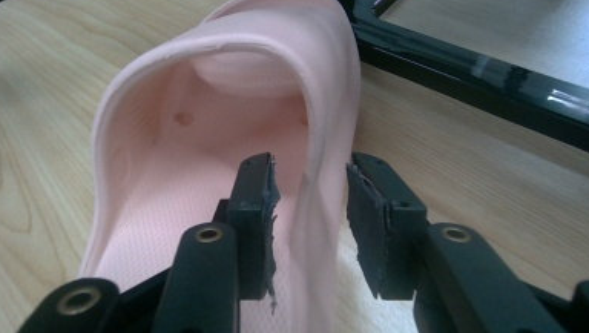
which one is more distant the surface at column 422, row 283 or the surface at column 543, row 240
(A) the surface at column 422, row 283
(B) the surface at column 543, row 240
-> B
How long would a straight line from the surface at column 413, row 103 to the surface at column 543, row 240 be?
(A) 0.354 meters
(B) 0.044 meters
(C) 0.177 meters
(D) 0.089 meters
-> D
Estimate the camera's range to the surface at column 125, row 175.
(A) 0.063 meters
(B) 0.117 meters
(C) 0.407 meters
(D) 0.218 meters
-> B
